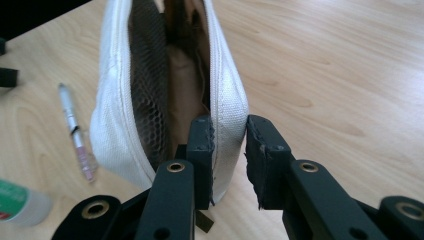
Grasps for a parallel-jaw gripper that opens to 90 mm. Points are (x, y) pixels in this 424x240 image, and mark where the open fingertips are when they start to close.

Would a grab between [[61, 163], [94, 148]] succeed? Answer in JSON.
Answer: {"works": false, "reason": "slips"}

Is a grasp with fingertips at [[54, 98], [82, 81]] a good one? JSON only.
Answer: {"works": false, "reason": "off_balance"}

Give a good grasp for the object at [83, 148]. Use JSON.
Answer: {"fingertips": [[53, 123], [90, 107]]}

